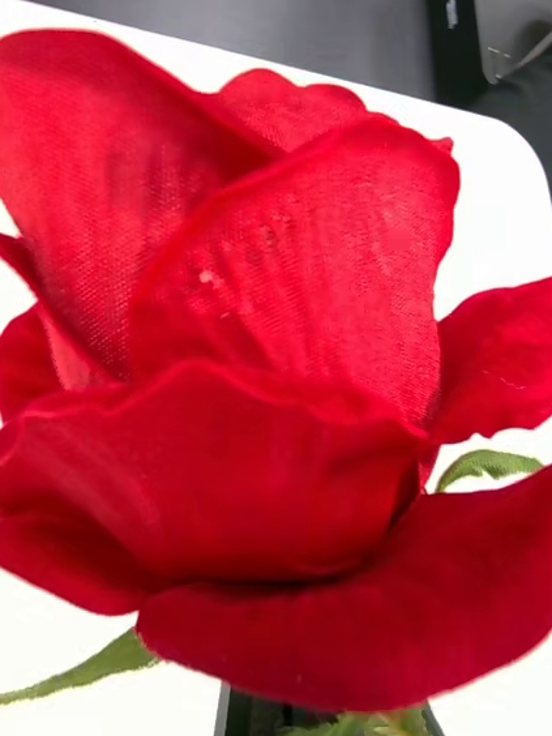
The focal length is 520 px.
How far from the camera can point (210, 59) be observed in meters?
0.31

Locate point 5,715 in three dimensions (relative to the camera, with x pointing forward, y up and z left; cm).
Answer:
(20.2, -14.0, 10.9)

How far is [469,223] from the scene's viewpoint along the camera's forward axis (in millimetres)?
372

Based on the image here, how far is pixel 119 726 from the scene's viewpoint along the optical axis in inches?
8.40

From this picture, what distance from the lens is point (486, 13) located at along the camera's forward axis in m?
1.32

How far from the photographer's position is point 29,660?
0.21m

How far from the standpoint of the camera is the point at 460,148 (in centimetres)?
38.2

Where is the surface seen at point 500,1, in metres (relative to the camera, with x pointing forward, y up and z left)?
(1.360, 0.970, -0.594)

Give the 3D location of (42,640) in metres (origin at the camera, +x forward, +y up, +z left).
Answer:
(0.212, -0.115, 0.098)

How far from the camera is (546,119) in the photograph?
23.30 inches

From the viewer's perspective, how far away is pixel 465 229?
0.37 metres

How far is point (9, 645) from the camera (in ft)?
0.68

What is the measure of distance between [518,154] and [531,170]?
17 millimetres
